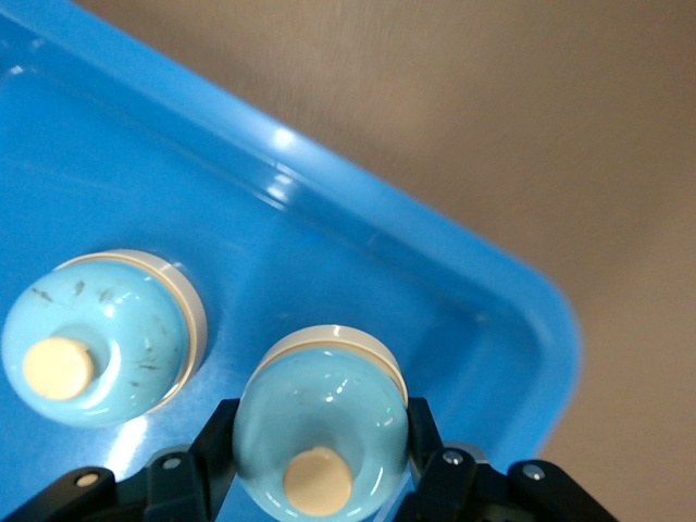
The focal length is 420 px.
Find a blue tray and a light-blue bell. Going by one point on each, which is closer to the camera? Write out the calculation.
Blue tray: at (325, 206), depth ≈ 15.0 cm
Light-blue bell: at (325, 402), depth ≈ 12.0 cm
Comparison: 12.0 < 15.0
Closer to the camera: light-blue bell
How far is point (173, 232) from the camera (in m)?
0.167
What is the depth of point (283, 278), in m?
0.171
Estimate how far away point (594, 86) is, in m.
0.172
